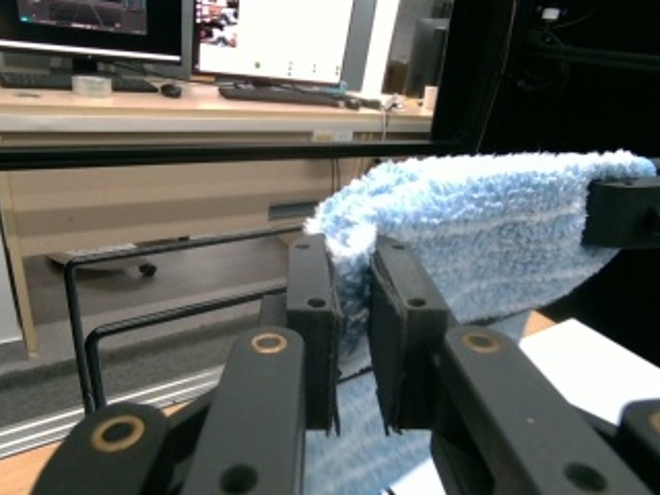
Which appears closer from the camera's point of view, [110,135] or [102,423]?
[102,423]

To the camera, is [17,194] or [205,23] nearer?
[17,194]

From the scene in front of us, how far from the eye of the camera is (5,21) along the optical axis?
3.958 feet

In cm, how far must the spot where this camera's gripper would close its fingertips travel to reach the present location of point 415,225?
2.4

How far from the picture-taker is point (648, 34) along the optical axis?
123.4cm

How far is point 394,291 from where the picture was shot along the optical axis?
0.268ft

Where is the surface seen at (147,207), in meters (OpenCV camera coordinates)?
(-0.555, -0.122, 1.317)

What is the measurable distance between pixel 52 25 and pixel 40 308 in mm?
914

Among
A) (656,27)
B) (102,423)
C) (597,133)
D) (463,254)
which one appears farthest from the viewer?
(597,133)

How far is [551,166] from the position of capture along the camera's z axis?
155 mm

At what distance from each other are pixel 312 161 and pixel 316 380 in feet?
5.17

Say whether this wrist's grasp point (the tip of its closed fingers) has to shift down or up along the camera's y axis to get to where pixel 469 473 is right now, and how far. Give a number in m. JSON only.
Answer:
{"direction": "down", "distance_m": 0.026}

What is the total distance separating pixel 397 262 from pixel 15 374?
1.48 metres

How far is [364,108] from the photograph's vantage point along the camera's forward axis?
1.74 metres

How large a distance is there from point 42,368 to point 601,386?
1358 millimetres

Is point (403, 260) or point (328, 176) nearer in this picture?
point (403, 260)

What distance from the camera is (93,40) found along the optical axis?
53.47 inches

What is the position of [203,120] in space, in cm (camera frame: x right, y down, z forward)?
(-36.8, -36.8, 126.9)

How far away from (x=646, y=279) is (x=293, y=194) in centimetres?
108.8

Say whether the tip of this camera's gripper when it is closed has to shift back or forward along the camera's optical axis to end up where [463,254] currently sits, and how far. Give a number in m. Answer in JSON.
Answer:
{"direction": "forward", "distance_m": 0.025}

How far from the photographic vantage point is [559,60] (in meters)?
1.39

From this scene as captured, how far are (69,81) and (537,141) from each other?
1458 mm

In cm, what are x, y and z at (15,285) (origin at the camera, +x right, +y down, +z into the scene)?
(-87.0, 10.6, 116.8)

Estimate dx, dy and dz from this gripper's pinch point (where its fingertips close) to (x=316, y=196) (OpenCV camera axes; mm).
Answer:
(-56, -198, 1581)

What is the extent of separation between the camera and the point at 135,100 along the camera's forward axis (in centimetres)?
124.3

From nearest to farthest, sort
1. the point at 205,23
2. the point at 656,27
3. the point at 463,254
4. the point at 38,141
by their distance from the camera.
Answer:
the point at 463,254 < the point at 38,141 < the point at 656,27 < the point at 205,23

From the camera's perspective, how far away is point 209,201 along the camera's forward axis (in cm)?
143.6
